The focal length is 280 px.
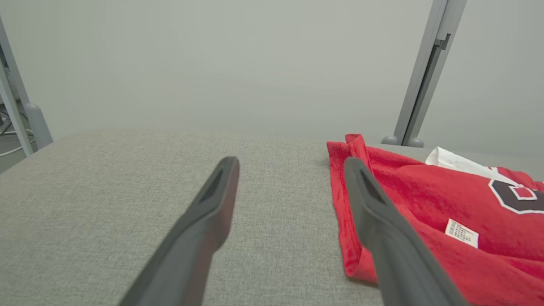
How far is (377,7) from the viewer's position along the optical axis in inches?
21.90

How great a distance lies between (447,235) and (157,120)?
732 mm

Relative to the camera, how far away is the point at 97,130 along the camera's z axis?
1.470 ft

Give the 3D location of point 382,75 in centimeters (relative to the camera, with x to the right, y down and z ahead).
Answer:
(26.1, -18.4, 62.7)

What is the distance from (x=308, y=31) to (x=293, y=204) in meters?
0.458

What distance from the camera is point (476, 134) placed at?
0.670 meters

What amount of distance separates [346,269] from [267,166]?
16.7 cm

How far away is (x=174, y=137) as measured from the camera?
0.424m

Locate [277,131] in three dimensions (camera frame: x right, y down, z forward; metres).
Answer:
(0.016, -0.058, 0.735)

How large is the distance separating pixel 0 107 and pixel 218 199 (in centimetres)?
150.0

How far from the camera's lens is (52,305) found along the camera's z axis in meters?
0.196

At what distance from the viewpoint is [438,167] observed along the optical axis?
268 mm

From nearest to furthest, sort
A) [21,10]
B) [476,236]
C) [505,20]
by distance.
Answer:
[476,236]
[505,20]
[21,10]

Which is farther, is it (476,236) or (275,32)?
(275,32)

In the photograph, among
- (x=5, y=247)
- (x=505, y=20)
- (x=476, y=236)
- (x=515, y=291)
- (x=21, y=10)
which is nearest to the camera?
(x=515, y=291)

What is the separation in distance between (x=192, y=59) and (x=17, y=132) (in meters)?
0.689

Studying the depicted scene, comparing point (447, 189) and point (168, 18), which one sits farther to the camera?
point (168, 18)

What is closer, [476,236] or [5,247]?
[476,236]

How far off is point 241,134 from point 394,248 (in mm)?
378

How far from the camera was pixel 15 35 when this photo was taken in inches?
27.83

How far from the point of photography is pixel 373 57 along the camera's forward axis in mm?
610

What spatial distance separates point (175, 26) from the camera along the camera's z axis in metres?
0.641

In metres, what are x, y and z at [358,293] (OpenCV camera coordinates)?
(0.063, 0.103, 0.198)
